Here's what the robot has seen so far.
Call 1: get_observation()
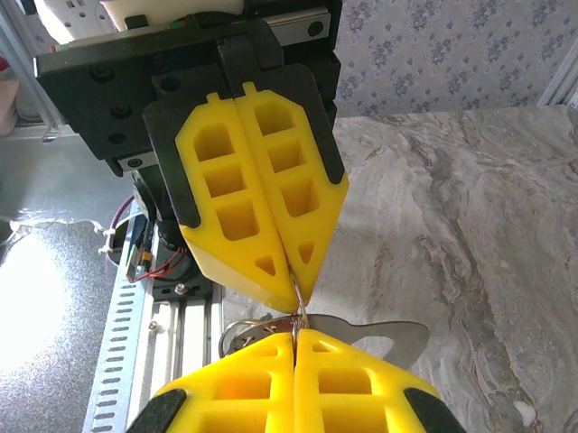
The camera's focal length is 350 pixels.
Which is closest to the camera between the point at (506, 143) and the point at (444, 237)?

the point at (444, 237)

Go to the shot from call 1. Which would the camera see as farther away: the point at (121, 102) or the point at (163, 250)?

the point at (163, 250)

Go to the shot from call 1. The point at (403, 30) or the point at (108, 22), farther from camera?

the point at (403, 30)

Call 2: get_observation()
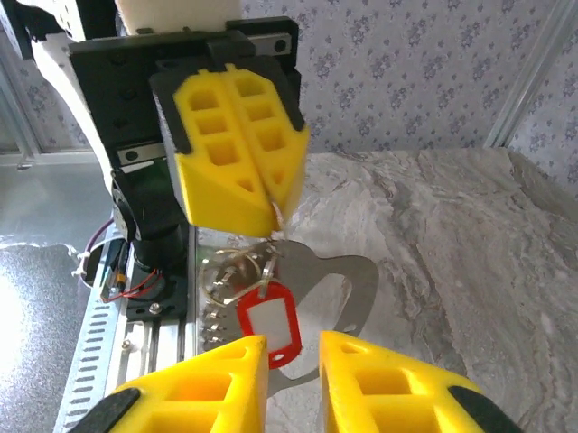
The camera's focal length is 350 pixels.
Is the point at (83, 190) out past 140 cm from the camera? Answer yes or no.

no

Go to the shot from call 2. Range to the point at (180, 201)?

15 cm

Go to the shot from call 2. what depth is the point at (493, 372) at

40 cm

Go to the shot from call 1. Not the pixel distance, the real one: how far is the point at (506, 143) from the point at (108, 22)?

64 cm

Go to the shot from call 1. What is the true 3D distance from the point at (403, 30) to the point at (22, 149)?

69 cm

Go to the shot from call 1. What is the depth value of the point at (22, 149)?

59 cm

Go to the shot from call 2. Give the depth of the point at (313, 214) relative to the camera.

59 cm

